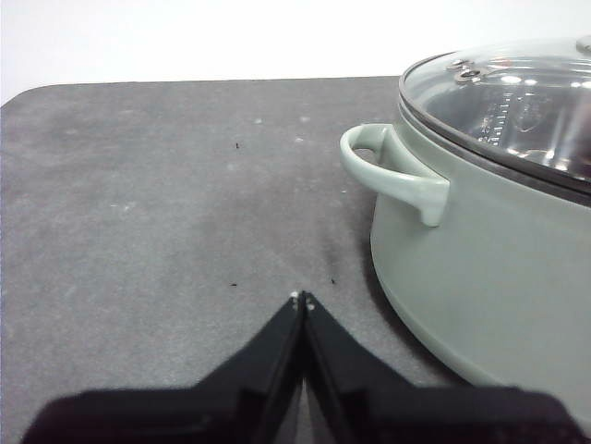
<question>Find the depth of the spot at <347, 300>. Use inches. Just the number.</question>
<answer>11.8</answer>
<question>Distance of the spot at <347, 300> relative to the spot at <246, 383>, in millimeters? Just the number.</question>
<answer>225</answer>
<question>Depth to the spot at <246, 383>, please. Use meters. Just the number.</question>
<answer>0.079</answer>
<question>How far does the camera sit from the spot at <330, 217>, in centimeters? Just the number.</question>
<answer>38.3</answer>
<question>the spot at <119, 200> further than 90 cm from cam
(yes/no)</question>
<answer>no</answer>
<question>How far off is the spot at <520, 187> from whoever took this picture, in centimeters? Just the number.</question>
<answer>16.4</answer>
